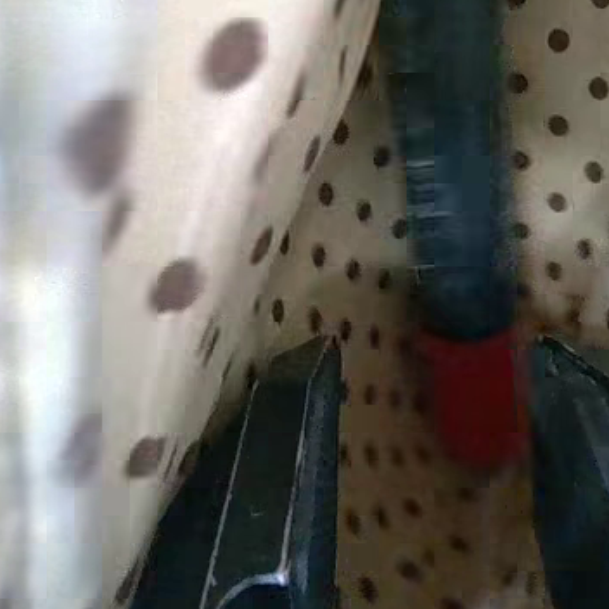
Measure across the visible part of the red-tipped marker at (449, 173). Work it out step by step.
Actual size ≈ 1.5 cm
Opposite edges: (407, 177), (509, 168)
Apparent size = √((509 - 407)² + (177 - 168)²) = 102 px
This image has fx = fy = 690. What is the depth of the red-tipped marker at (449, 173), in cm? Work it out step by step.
Distance = focal length × actual size / apparent size = 690 × 1.5 / 102 = 10.1 cm
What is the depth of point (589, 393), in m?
0.08
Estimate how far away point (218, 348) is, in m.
0.07
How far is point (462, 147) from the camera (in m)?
0.10
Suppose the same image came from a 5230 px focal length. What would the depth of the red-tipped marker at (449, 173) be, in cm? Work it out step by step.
Distance = focal length × actual size / apparent size = 5230 × 1.5 / 102 = 76.9 cm
